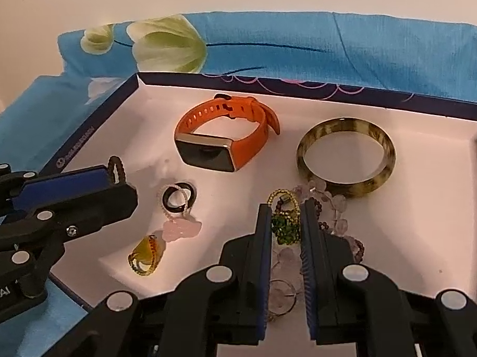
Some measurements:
The orange smartwatch at (204, 151) width? A rough figure will do. Say it as you would aloud.

sixty-seven millimetres

depth of the orange smartwatch at (204, 151)
A rough figure will do. Say it as you would aloud.

one hundred ninety-nine millimetres

